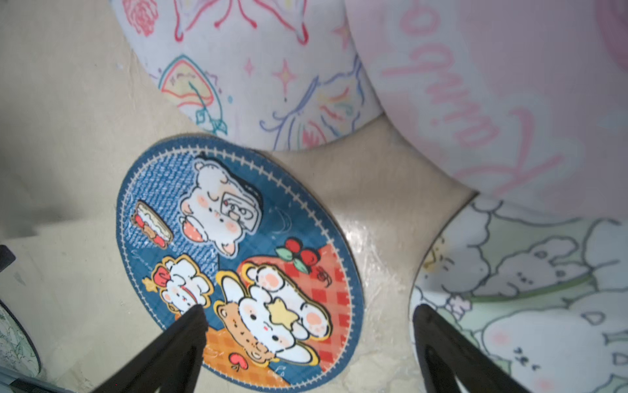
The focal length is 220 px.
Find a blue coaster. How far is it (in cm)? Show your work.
Pixel: (230, 242)
Edges: (130, 168), (349, 359)
Span in the image = sqrt((349 - 130)**2 + (359 - 168)**2) = 291 px
Real span ~ 17.9 cm
Depth = focal length * real span / span in the image = 220 * 17.9 / 291 = 13.5 cm
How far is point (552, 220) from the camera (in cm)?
8.5
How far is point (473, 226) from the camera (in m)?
0.094
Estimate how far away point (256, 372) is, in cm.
17.0
